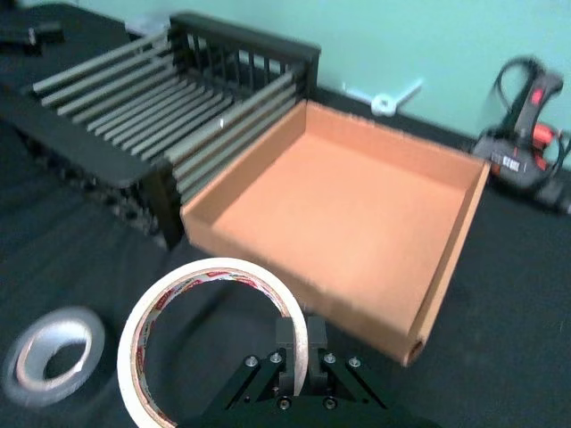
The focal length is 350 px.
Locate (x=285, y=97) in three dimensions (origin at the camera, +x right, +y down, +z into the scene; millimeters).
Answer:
(-3, -125, 360)

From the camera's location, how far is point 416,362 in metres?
0.24

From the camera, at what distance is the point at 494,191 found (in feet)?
1.15

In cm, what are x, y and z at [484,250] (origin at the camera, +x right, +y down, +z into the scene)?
(17.0, 2.7, 30.2)

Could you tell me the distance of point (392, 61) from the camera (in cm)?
41.2

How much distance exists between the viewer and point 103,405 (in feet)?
0.72

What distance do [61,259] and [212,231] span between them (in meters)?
0.14

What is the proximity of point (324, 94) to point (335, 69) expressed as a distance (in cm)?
3.4

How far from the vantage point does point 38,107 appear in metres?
0.30

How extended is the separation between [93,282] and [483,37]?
0.42 m

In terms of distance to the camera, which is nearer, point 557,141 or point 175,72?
point 557,141

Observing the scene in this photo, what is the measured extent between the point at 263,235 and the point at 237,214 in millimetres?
36

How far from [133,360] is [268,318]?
0.362ft

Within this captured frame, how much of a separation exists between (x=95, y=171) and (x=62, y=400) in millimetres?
149

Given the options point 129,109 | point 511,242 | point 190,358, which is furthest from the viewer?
point 129,109

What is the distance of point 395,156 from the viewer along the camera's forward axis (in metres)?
0.37

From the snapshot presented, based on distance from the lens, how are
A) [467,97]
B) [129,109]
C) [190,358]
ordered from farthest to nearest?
[129,109], [467,97], [190,358]

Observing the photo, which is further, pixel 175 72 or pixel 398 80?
pixel 175 72

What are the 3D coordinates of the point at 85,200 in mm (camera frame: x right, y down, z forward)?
(-200, -19, 344)

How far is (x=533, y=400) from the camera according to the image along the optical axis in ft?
0.72

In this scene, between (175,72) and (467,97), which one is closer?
(467,97)

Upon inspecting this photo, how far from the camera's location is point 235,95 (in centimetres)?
45.3

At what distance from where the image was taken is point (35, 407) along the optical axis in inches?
8.57
